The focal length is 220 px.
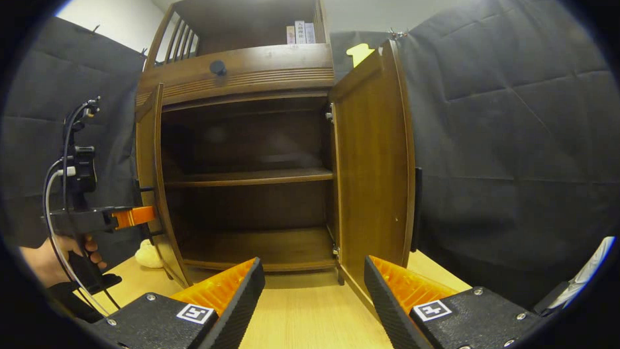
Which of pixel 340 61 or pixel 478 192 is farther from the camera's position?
pixel 340 61

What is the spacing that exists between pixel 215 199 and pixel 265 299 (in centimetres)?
54.9

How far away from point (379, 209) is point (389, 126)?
0.141 metres

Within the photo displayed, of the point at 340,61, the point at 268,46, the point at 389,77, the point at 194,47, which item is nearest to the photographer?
the point at 389,77

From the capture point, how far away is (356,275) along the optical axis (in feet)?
1.385

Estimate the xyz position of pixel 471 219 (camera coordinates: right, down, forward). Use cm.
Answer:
(64.0, 21.3, 65.1)

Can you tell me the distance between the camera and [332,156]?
1.740 feet

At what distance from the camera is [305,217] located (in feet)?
2.988

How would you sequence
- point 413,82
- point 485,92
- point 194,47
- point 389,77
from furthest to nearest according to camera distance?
point 413,82
point 194,47
point 485,92
point 389,77

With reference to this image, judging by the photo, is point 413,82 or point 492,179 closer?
point 492,179

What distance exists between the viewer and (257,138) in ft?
2.745

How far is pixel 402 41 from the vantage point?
40.83 inches

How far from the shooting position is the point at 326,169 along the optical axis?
0.631 meters

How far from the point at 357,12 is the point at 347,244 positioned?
5.727ft

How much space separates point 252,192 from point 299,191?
0.204 metres

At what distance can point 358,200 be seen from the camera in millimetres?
398

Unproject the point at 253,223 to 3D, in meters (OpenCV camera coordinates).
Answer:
(-0.251, 0.249, 0.902)

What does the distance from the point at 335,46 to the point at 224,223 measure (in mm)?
1408

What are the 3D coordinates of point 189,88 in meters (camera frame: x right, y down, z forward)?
(-0.306, -0.241, 0.433)

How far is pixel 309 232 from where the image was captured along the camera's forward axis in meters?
0.835

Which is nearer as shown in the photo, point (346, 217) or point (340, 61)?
point (346, 217)

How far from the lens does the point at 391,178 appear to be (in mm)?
265

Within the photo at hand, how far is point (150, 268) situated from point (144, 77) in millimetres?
746
